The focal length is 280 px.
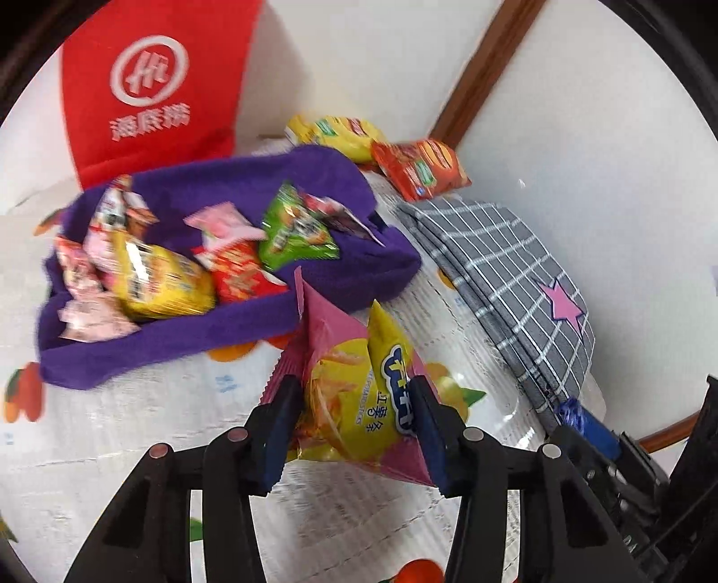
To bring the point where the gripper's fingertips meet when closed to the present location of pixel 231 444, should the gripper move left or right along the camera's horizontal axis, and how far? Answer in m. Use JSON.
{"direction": "left", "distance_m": 0.035}

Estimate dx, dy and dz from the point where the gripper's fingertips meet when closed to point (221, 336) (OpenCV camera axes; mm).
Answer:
(-91, -18, 42)

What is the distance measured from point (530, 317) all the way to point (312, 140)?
0.36 m

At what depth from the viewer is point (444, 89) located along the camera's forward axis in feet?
1.41

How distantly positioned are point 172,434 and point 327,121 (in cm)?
43.2

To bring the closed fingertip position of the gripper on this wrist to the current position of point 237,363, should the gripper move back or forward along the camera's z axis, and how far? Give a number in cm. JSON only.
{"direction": "forward", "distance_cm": 5.1}

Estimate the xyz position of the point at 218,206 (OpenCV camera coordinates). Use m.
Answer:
(-0.129, -0.100, 0.226)

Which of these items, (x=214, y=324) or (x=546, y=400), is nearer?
(x=214, y=324)

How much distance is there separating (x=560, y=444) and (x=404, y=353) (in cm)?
11.5

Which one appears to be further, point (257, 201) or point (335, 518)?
point (257, 201)

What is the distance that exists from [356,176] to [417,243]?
10.7 cm

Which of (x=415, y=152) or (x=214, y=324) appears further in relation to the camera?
(x=415, y=152)

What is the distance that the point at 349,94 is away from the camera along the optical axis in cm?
38.3

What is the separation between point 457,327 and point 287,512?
226 millimetres

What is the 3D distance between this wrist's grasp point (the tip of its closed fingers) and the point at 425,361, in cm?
12.0

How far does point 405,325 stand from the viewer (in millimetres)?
247

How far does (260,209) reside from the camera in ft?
0.88

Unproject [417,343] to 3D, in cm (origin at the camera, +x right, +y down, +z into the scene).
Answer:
(5.6, 2.8, 24.1)

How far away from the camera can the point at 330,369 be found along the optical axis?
0.322 feet

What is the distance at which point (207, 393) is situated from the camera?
0.16 meters

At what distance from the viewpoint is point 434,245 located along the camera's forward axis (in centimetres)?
30.6

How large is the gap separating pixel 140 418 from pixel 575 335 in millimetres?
476

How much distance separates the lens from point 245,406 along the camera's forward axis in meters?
0.17

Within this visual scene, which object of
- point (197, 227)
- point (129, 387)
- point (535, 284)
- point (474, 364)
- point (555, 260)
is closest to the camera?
point (129, 387)

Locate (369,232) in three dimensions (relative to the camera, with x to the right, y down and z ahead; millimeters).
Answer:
(13, -69, 233)

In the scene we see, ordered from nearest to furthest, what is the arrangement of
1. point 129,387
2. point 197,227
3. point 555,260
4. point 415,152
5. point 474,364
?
point 129,387 < point 197,227 < point 474,364 < point 415,152 < point 555,260

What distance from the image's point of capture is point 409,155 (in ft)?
1.15
